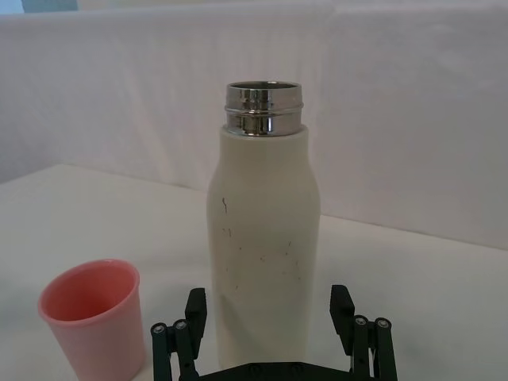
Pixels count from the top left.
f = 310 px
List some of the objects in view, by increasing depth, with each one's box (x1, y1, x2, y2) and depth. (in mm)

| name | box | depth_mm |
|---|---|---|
| white metal bottle | [207, 82, 320, 368] | 150 |
| pink plastic cup | [38, 260, 145, 381] | 260 |

